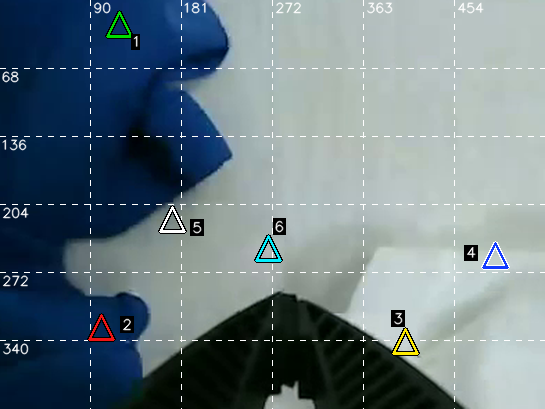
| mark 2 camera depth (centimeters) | 15.1 |
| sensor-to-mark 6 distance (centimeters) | 16.5 |
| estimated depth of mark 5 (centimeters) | 16.8 |
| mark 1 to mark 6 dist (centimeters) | 6.4 |
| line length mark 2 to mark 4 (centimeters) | 9.8 |
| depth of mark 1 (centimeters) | 13.7 |
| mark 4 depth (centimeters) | 15.4 |
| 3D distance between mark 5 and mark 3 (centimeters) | 6.9 |
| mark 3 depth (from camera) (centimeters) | 16.1 |
